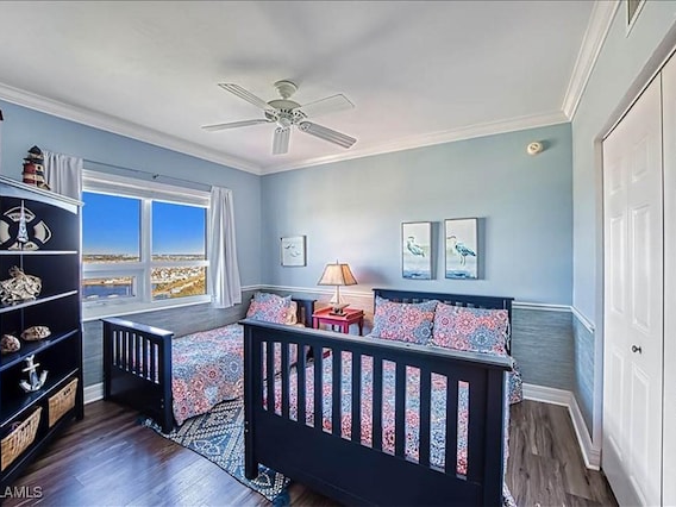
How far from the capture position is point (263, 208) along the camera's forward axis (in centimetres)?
501

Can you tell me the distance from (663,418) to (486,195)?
244cm

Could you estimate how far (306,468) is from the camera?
1850 millimetres

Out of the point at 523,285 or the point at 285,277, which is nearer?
the point at 523,285

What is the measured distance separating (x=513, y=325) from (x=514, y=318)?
0.07 metres

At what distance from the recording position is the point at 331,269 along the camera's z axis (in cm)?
400

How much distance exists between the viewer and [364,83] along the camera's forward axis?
2526 mm

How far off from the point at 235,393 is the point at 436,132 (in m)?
3.37

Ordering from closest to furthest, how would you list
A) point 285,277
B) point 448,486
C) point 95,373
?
point 448,486 < point 95,373 < point 285,277

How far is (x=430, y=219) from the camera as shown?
12.2ft

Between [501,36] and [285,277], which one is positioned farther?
[285,277]

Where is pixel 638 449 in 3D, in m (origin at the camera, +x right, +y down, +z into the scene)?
(1.41, 0.92, 1.55)

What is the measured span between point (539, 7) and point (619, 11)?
0.36 m

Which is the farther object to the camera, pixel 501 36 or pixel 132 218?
pixel 132 218

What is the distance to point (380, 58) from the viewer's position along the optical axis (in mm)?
2189

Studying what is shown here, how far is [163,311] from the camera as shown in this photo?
378 centimetres

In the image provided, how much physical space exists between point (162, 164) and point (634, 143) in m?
4.08

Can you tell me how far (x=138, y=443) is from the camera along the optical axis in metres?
2.49

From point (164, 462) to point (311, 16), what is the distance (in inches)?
115

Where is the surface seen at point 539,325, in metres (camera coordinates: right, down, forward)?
(1.93, 0.69, 3.16)

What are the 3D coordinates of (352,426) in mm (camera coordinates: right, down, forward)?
(77, 890, 1709)

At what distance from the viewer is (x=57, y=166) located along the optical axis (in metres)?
2.91

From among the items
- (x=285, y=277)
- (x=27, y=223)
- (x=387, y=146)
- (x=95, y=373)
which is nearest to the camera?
(x=27, y=223)
